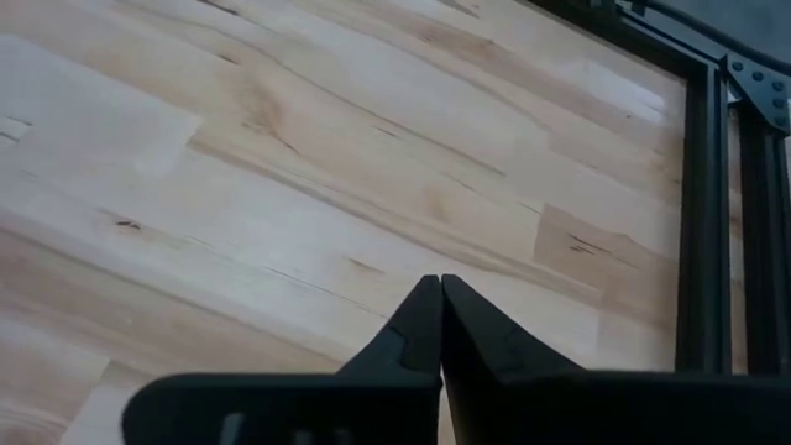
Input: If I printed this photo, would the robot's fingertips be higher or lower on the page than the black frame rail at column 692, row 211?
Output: The robot's fingertips are lower in the photo.
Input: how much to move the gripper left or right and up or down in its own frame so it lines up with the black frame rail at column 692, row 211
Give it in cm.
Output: Move 20.2 cm right and 3.9 cm down.
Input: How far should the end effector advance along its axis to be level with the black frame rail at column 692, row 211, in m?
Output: Still 0.179 m.
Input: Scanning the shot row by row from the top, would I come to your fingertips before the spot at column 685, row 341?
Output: Yes.
